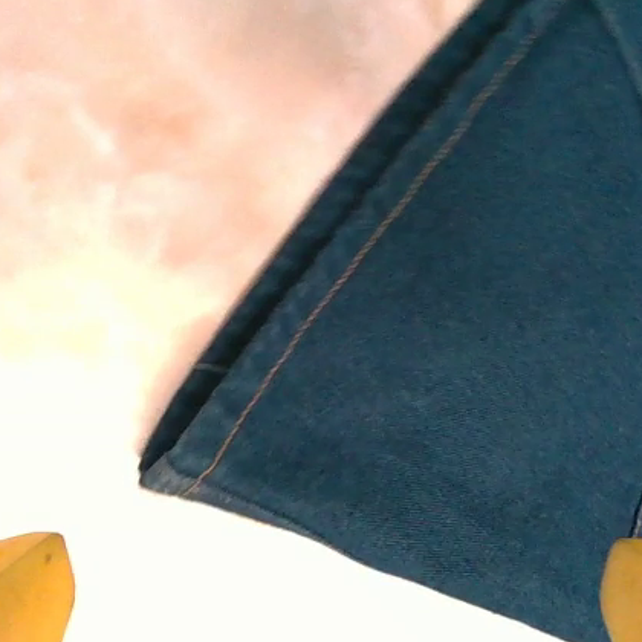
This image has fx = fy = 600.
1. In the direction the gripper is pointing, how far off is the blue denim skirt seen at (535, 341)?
143 mm
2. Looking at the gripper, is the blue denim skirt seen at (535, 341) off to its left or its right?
right
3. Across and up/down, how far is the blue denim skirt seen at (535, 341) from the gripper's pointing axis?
right: 77 mm; down: 29 mm
